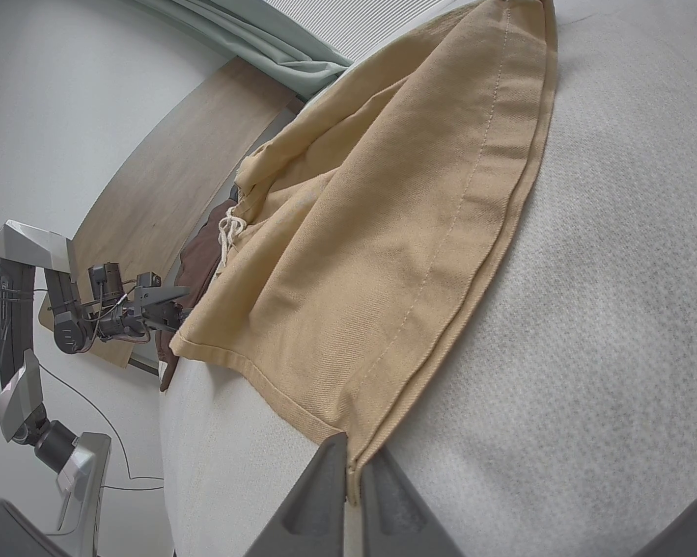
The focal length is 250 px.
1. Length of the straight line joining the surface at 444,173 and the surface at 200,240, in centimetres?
53.4 centimetres
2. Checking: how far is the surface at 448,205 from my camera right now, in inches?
4.6 inches
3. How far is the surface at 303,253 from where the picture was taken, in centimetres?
16.4 centimetres
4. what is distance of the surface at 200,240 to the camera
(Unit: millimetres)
507 millimetres
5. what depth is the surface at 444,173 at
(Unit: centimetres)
12.3 centimetres
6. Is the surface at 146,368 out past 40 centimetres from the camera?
yes
